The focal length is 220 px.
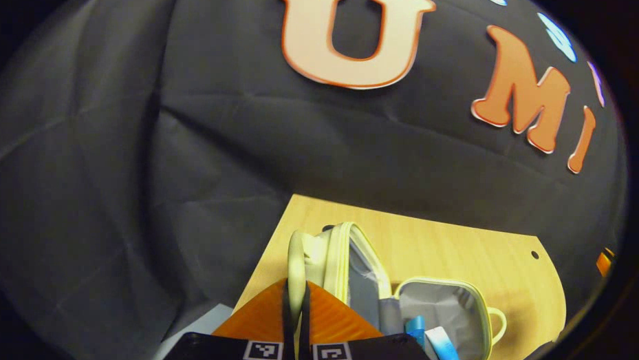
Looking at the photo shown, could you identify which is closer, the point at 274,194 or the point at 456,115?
the point at 456,115

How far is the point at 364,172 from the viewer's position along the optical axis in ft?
1.995

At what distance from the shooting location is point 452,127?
0.477m

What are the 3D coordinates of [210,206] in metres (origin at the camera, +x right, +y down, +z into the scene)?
(-0.356, 0.096, 0.651)

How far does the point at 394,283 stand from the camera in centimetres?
44.1

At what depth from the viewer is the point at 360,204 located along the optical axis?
0.686 metres

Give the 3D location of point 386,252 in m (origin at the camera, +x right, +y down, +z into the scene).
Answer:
(0.180, 0.215, 0.534)

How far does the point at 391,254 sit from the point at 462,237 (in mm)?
311

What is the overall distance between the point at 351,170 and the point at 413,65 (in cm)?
35.9

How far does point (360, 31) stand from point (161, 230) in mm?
850

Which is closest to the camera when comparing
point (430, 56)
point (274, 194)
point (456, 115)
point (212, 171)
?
point (430, 56)

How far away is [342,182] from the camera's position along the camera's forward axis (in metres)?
0.644

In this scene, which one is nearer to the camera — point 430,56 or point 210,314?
point 430,56

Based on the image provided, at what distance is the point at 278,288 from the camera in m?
0.121

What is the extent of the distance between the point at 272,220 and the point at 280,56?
1.925ft

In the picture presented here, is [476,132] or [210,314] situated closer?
[476,132]

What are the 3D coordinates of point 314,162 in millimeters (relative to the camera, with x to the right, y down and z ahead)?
(-13, -57, 614)

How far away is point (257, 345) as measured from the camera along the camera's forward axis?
0.189ft

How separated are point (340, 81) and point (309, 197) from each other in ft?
1.386

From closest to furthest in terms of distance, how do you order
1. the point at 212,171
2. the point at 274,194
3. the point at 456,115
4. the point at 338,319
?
the point at 338,319, the point at 456,115, the point at 212,171, the point at 274,194

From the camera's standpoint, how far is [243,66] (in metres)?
0.467

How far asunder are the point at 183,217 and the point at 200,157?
0.786 ft

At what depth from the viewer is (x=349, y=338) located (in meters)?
0.070
